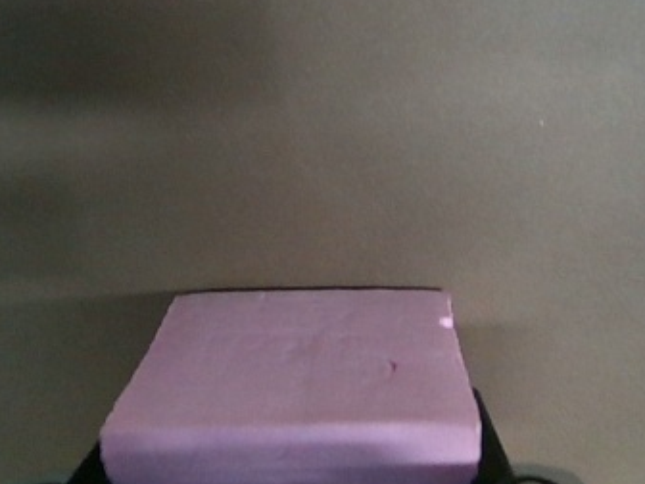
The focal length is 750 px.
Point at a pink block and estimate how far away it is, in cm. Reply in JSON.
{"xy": [288, 440], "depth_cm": 12.0}
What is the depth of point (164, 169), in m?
0.160
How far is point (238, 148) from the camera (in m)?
0.159
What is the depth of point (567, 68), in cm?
15.1
